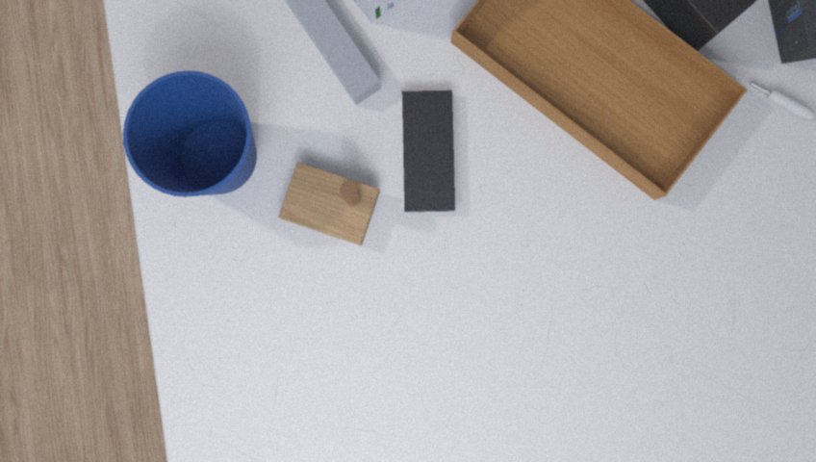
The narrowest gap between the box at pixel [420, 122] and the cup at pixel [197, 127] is 12 cm.
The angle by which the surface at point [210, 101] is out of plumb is 9 degrees.
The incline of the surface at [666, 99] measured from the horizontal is 0 degrees.
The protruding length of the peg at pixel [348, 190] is 4 cm.
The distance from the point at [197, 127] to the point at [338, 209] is 14 cm.
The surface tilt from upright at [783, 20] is 0 degrees.
